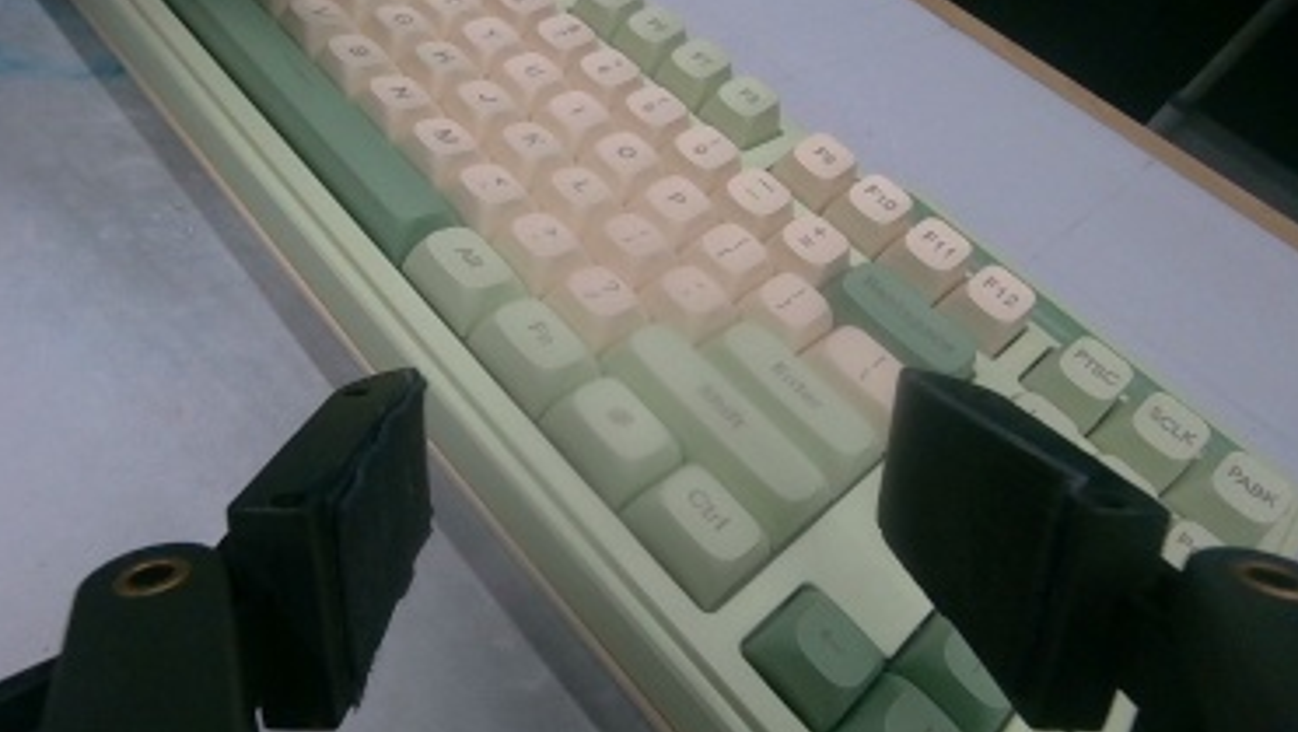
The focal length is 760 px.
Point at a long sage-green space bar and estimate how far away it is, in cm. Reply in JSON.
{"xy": [365, 169], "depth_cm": 16.6}
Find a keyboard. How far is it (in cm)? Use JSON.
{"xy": [565, 222], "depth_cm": 17.5}
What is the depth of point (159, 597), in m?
0.06
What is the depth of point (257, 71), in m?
0.18
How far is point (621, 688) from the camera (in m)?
0.14
